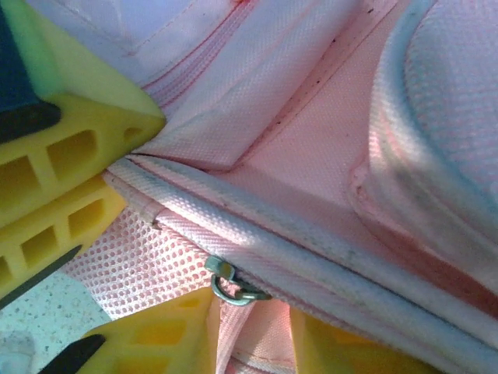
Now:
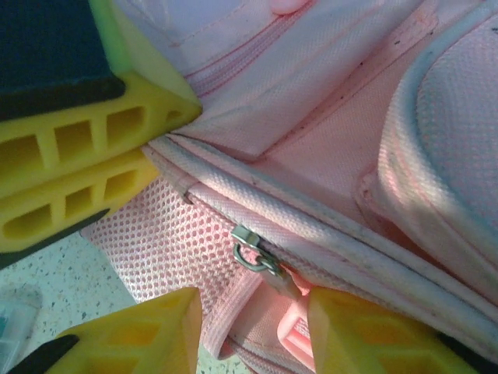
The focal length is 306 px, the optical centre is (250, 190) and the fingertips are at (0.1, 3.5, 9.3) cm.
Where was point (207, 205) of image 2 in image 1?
[177, 233]
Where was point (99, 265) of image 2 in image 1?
[90, 298]
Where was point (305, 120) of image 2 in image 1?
[280, 114]
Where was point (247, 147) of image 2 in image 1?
[218, 156]
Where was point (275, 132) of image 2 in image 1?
[248, 134]
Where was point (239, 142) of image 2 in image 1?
[208, 152]
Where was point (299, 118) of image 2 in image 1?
[272, 113]
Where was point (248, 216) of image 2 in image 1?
[222, 244]
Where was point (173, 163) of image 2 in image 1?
[136, 188]
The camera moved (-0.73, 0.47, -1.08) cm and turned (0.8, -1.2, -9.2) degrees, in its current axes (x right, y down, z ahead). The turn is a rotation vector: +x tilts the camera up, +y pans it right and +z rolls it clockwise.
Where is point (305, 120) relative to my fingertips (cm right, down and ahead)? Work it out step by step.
Same point in image 1: (280, 114)
Lens distortion: small
Corrected for the turn = (280, 114) rotated by (-0.8, 1.2, 9.2) degrees = (298, 125)
Disparity in x = 298 - 305 = -7 px, too small to triangulate
Depth by eye: about 10.5 cm
Right of the camera = (x - centre x) * depth / focal length = (305 - 250) * 10.5 / 306 = 1.9 cm
Down from the camera = (y - centre y) * depth / focal length = (120 - 190) * 10.5 / 306 = -2.4 cm
From the fingertips = (right, down, depth) - fingertips = (1.9, -2.4, 10.5) - (0.1, 3.5, 9.3) = (1.8, -5.9, 1.2) cm
Between the fingers? no
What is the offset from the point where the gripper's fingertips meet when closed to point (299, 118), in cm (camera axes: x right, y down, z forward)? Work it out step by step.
Same point in image 1: (272, 113)
Lens distortion: small
Corrected for the turn = (272, 113) rotated by (-0.8, 1.2, 9.2) degrees = (290, 122)
Disparity in x = 290 - 299 = -9 px, too small to triangulate
Depth by eye: about 10.3 cm
Right of the camera = (x - centre x) * depth / focal length = (299 - 250) * 10.3 / 306 = 1.6 cm
Down from the camera = (y - centre y) * depth / focal length = (118 - 190) * 10.3 / 306 = -2.4 cm
From the fingertips = (right, down, depth) - fingertips = (1.6, -2.4, 10.3) - (0.1, 3.5, 9.3) = (1.5, -5.9, 1.0) cm
Between the fingers? no
